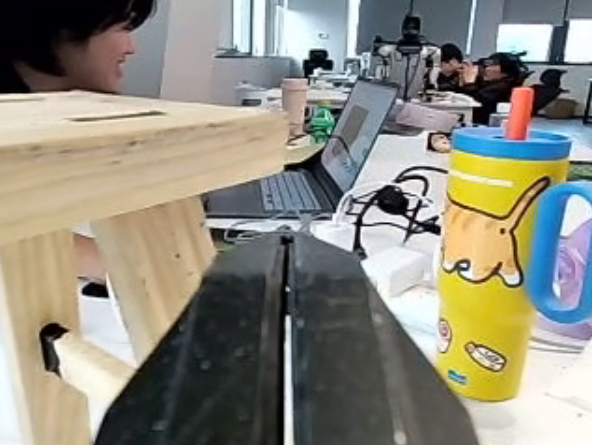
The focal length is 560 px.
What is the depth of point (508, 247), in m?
0.409
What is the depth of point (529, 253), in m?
0.407
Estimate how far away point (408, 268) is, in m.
0.576
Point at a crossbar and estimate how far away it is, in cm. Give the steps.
Location: (98, 371)
Endpoints: (75, 386), (98, 348)
Size in pixels = √((98 − 75)² + (386 − 348)²) = 44 px
True size ≈ 2.2 cm
Distance = focal length × true size / size in pixels = 560 × 2.2 / 44 = 28.0 cm
